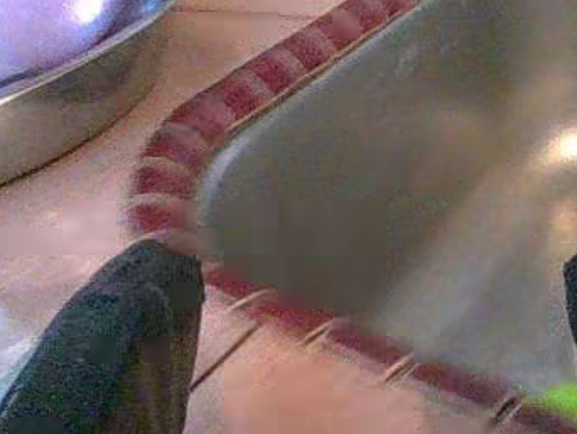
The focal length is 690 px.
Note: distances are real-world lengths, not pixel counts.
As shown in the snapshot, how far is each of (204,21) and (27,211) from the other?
0.143 metres

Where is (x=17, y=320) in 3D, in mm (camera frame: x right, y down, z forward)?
(-63, 24, 163)

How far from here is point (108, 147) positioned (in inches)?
8.98

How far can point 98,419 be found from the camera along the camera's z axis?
6.4cm

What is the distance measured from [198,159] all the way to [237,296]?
84 mm

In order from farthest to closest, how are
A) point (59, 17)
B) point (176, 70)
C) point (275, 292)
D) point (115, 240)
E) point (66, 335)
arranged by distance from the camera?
point (176, 70)
point (59, 17)
point (115, 240)
point (275, 292)
point (66, 335)

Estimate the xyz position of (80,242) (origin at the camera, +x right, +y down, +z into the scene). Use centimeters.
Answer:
(-5.6, 0.7, 18.6)

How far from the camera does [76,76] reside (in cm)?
20.9

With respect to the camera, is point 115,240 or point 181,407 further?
point 115,240

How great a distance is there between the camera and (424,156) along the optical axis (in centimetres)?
33.0

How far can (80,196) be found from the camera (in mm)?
207

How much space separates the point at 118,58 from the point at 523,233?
235mm

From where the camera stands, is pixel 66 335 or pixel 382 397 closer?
pixel 66 335

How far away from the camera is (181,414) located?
0.304 feet

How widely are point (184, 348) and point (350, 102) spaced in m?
0.203

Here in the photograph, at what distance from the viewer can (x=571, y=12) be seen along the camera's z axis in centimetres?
35.7

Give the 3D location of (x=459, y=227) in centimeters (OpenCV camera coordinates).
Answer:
(9.2, 0.5, 35.5)

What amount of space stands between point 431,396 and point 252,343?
1.52 inches

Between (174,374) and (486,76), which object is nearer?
(174,374)

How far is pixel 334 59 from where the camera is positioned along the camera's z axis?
27.1 centimetres

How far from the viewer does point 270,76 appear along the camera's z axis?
0.840ft

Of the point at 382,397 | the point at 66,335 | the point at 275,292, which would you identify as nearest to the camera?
the point at 66,335

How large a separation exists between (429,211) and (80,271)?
0.689ft
